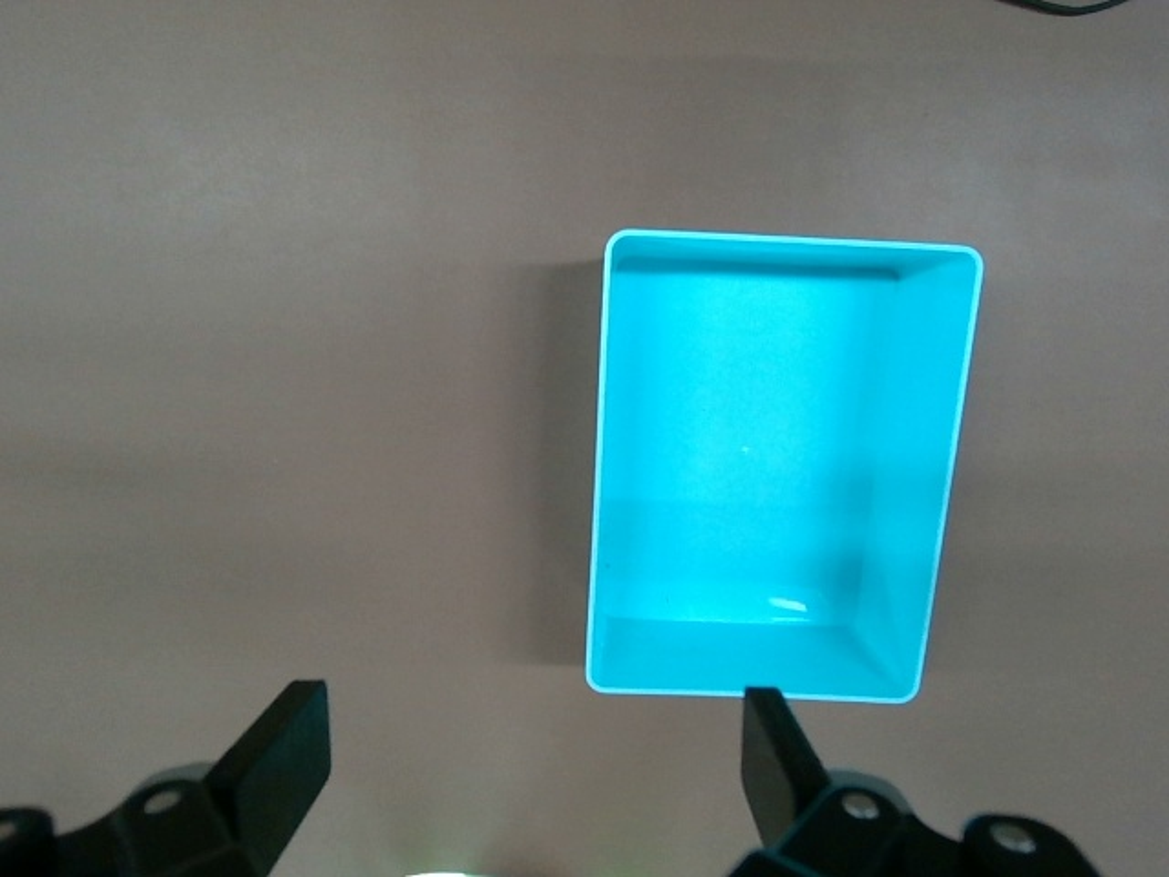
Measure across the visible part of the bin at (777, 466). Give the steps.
Actual span: about 26.4 cm
Edge pixels: (596, 460), (952, 477)
Span in the image = sqrt((952 - 596)^2 + (477 - 460)^2) = 356 px
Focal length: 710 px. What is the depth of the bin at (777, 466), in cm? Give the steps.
Depth = focal length * actual span / span in the image = 710 * 26.4 / 356 = 52.7 cm
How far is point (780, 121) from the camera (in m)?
0.54
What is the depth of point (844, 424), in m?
0.58
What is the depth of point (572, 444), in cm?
58.3
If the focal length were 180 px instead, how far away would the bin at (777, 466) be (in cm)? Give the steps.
Depth = focal length * actual span / span in the image = 180 * 26.4 / 356 = 13.3 cm
